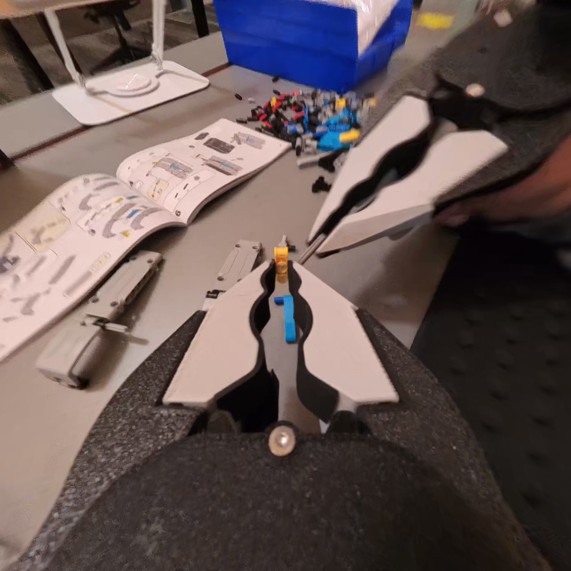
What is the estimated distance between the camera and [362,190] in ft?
0.47

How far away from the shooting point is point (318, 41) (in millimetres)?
365

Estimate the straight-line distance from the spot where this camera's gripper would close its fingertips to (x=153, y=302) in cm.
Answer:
12.5

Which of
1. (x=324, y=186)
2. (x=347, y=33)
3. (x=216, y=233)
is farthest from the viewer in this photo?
(x=347, y=33)

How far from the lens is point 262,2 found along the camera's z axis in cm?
37.0

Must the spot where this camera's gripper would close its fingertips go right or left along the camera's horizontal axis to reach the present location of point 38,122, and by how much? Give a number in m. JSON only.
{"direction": "left", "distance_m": 0.371}

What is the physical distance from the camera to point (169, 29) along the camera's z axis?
281.9 centimetres

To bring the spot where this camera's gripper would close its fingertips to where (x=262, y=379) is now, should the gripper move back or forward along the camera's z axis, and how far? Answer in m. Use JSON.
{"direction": "back", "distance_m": 0.079}

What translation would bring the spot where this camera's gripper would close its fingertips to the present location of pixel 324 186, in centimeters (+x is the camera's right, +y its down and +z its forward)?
(4.5, -9.9, 12.0)

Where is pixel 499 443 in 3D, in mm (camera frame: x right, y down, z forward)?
(120, 89, 134)

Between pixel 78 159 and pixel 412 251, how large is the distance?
1.374ft

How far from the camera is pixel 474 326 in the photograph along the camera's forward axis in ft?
0.57

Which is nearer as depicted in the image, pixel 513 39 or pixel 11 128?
pixel 513 39

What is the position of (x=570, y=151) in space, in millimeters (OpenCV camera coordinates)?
(162, -76, 137)

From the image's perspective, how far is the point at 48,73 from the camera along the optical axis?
2.15m

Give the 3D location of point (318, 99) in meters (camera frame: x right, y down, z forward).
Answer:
(0.051, -0.288, 0.370)

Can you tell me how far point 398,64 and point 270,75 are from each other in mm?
261

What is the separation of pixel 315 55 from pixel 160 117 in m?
0.26

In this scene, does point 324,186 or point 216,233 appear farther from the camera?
point 324,186

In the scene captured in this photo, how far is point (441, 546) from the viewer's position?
0.127 ft

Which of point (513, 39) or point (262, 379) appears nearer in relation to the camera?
point (262, 379)

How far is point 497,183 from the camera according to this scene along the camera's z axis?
0.368 feet

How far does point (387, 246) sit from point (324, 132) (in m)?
0.21

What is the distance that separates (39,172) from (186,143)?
0.18 metres

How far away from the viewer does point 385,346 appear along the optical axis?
79 mm

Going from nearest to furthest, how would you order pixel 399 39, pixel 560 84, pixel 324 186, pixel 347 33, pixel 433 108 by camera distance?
pixel 560 84, pixel 433 108, pixel 324 186, pixel 347 33, pixel 399 39

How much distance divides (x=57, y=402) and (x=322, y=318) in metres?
0.19
